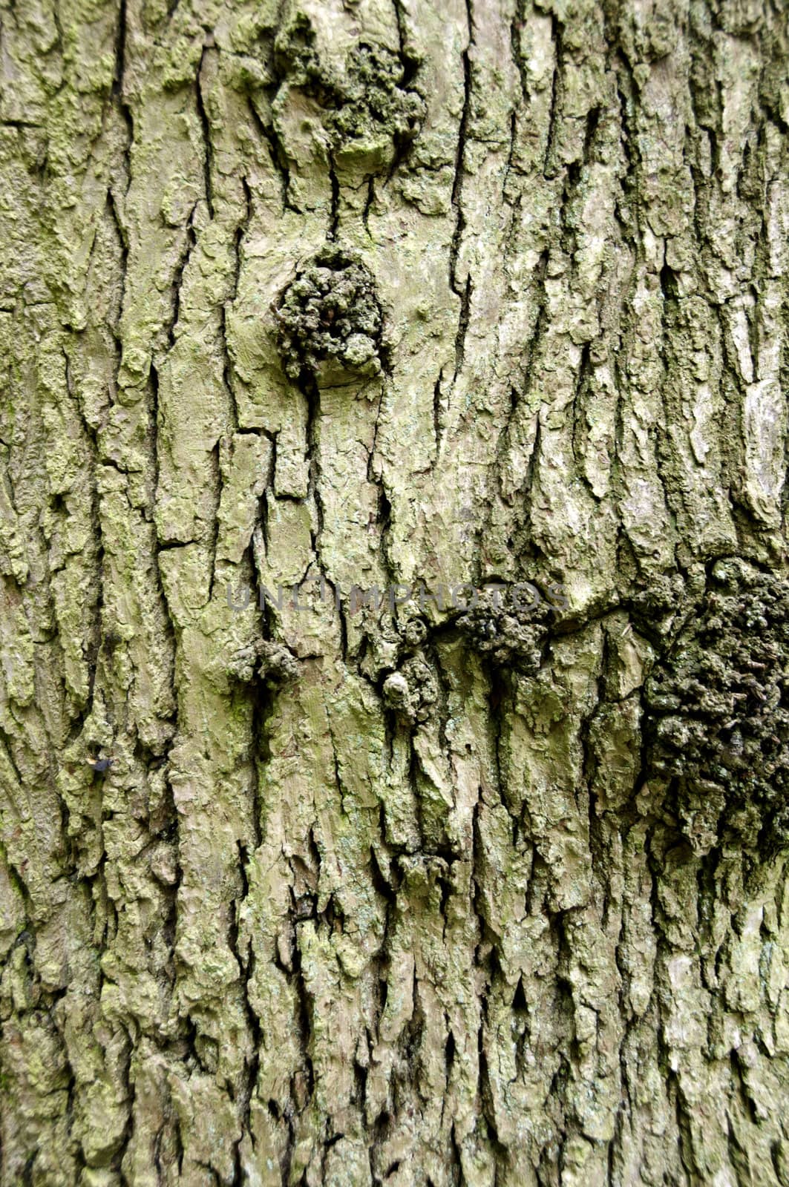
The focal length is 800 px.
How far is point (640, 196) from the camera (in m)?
0.331
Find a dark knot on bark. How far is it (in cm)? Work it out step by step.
Location: (330, 317)
Opposite edges: (314, 377), (339, 247)
Apparent size = √((339 − 314)² + (377 − 247)²) = 132 px
Real size ≈ 5.2 cm
Distance from the camera = focal length × real size / apparent size = 800 × 5.2 / 132 = 31.5 cm
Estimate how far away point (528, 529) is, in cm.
31.8
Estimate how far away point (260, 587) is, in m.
0.315
